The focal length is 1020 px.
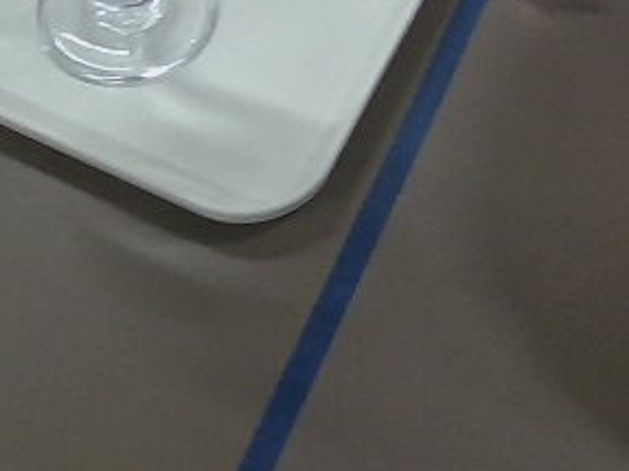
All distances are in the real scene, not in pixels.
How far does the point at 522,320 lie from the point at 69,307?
0.148 metres

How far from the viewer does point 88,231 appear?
35.1 centimetres

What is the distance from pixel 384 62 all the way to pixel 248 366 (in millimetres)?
121

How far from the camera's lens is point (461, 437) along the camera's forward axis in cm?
32.3

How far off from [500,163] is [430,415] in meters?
0.094

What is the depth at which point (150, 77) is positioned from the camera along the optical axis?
377mm

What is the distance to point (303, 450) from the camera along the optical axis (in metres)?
0.319

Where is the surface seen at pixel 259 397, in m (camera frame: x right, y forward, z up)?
(-0.018, 0.326, -0.051)

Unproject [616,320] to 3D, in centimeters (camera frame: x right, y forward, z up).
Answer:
(9.4, 34.0, -2.6)

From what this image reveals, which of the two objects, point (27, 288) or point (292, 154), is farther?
point (292, 154)

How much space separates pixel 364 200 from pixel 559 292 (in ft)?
0.227

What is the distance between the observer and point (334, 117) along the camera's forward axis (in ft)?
1.214

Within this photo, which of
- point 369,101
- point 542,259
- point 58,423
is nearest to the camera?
point 58,423

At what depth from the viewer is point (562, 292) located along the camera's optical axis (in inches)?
13.53

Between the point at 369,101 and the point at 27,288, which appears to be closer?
the point at 27,288

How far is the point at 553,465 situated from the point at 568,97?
13.2 centimetres

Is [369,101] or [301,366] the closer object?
[301,366]

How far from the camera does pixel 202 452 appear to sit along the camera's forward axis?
0.319m

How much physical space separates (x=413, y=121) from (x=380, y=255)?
55mm

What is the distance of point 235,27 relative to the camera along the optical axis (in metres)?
0.388

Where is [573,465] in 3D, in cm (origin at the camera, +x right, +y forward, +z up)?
(7.5, 32.0, -6.7)

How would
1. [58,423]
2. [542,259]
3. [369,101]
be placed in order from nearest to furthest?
[58,423], [542,259], [369,101]

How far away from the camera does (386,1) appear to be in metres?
0.394
